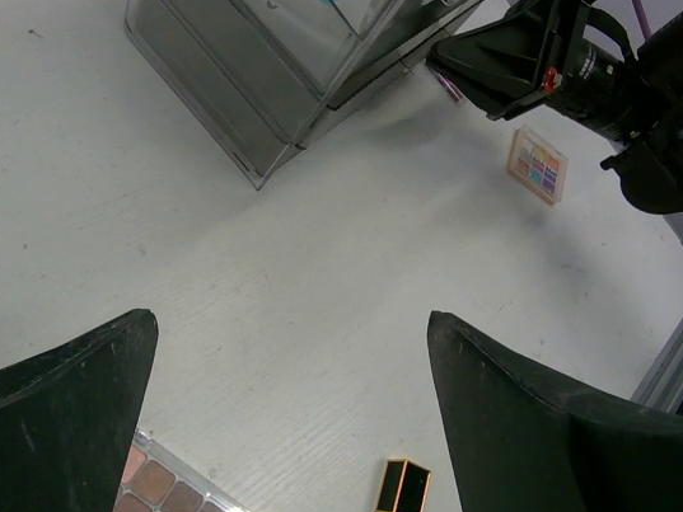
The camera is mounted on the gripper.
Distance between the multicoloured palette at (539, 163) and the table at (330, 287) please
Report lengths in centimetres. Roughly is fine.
around 33 centimeters

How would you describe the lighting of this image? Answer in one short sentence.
The lighting is soft and slightly dim, with faint shadows on the pale surface.

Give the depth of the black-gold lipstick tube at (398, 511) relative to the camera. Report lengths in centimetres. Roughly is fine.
around 33 centimeters

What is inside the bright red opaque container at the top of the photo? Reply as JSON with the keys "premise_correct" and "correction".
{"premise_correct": false, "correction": "The container at the top is clear and greyish, not bright red and opaque."}

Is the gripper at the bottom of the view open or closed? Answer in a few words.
It is open.

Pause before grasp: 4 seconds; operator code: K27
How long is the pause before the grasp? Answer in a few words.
4 seconds

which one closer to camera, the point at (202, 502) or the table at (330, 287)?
the point at (202, 502)

